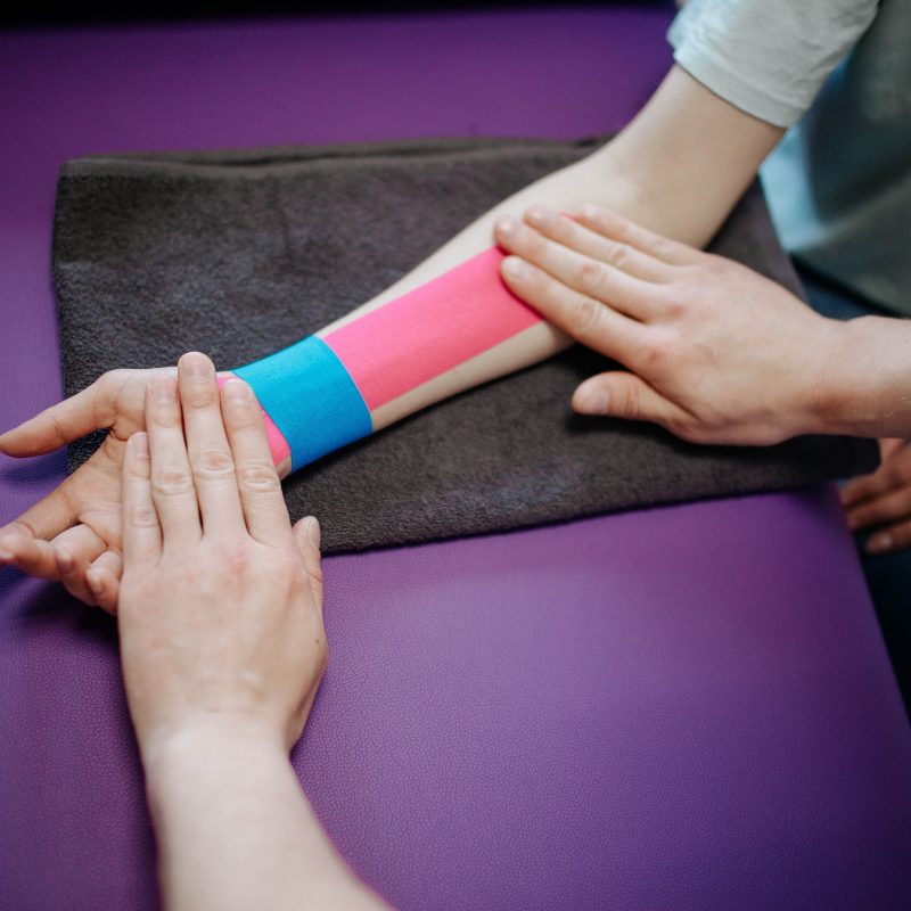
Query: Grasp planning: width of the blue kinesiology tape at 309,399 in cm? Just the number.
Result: 5.4
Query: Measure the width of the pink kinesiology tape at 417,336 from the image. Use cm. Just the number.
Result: 4.2
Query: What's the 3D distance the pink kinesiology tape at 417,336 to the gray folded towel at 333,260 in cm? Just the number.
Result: 7.8
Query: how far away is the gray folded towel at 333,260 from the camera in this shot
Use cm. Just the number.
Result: 63.5
